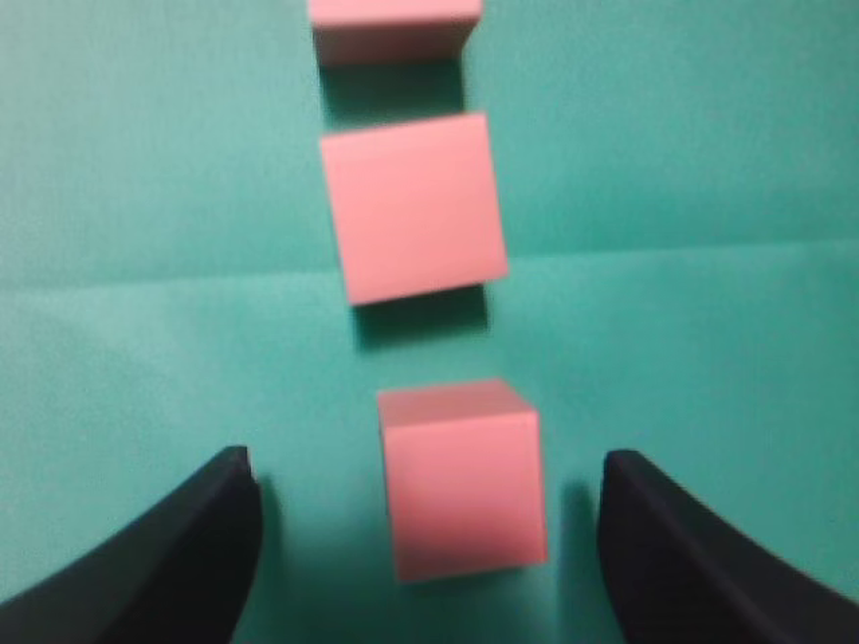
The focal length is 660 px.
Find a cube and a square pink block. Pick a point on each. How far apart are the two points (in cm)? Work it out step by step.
Cube: at (353, 30), depth ≈ 11.9 cm
Square pink block: at (463, 463), depth ≈ 12.4 cm
Difference across the image ≈ 8.2 cm
Depth difference = 12.4 - 11.9 = 0.5 cm
Distance = sqrt(difference across the image^2 + depth difference^2) = sqrt(8.2^2 + 0.5^2) = 8.2 cm
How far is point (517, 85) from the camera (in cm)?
14.7
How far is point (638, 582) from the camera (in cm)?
9.1
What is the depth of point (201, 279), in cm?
14.4
